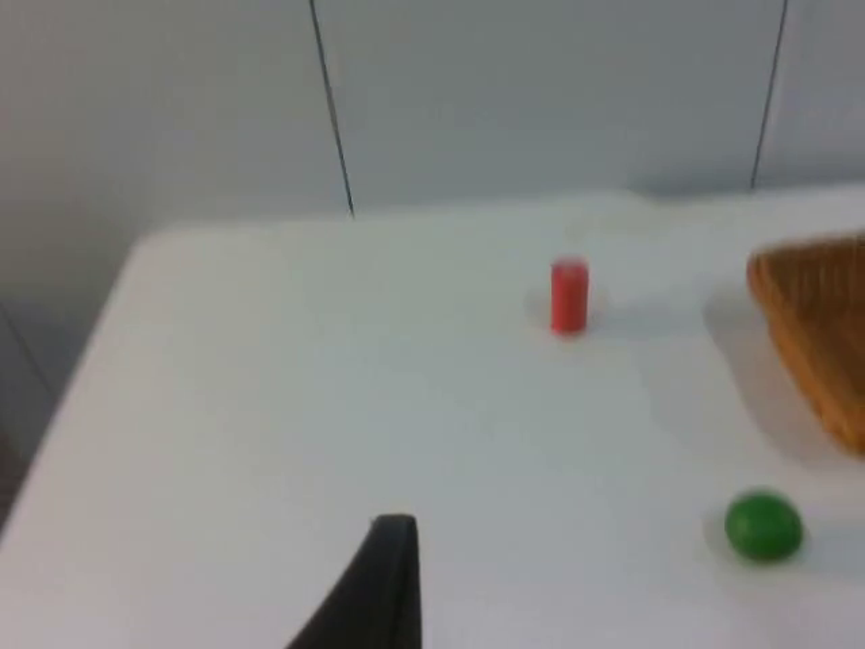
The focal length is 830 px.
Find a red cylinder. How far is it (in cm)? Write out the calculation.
Pixel: (568, 296)
Opposite edges: (570, 257), (570, 335)
Size in pixels = 335 − 257 = 78 px
Real size ≈ 6.4 cm
Depth = focal length × real size / size in pixels = 830 × 6.4 / 78 = 68.1 cm
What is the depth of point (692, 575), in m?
0.488
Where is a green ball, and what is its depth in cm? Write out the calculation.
Pixel: (764, 525)
Opposite edges: (764, 490), (764, 563)
Size in pixels = 563 − 490 = 73 px
Real size ≈ 4.1 cm
Depth = focal length × real size / size in pixels = 830 × 4.1 / 73 = 46.6 cm
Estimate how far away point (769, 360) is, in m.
0.627
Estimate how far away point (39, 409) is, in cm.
103.4
